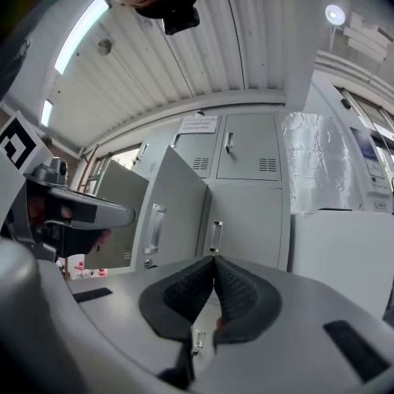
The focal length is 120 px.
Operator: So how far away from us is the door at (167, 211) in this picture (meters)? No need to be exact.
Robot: Roughly 0.29 meters.
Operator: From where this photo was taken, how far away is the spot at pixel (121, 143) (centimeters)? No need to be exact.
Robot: Somewhere near 242 centimeters.
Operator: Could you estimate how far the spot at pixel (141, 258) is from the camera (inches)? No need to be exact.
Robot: Somewhere near 9 inches.
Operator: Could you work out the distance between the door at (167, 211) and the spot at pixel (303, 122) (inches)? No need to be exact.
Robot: Estimated: 34 inches.
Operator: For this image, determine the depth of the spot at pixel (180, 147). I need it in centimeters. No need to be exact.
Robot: I'd say 60 centimeters.
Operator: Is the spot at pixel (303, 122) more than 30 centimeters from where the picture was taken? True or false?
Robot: true
